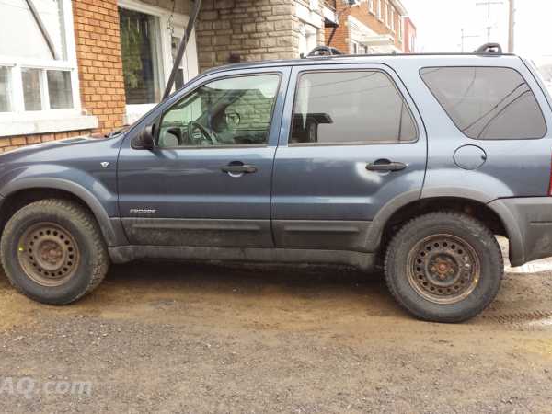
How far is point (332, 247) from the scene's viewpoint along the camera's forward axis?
4.46m

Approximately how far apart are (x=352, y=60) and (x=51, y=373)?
2907mm

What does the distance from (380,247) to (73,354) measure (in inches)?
87.6

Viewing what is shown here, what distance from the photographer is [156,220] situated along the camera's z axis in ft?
15.2

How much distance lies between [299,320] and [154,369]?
47.6 inches

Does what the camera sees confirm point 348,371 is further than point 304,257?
No

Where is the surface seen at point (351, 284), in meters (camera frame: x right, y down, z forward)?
(0.65, 0.67, 5.31)

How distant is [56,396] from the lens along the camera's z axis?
3357 mm

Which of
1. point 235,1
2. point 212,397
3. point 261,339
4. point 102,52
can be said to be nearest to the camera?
point 212,397

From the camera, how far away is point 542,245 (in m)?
4.17

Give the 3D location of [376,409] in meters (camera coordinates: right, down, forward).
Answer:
(0.52, 1.04, 3.16)

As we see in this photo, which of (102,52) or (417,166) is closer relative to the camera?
(417,166)

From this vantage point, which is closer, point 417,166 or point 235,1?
point 417,166

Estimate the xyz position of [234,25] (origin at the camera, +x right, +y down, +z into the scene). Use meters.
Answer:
(-0.76, -3.29, 11.22)

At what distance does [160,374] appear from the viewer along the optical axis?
11.8ft

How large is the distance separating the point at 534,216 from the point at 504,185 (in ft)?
0.94

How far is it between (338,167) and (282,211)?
19.9 inches

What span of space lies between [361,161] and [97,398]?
2252mm

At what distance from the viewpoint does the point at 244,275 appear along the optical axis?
558 cm

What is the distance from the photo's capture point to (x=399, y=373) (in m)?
3.56

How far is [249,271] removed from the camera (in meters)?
5.70

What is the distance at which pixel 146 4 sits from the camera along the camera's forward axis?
916 centimetres

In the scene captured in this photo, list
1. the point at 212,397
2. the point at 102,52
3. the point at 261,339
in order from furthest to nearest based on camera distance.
1. the point at 102,52
2. the point at 261,339
3. the point at 212,397
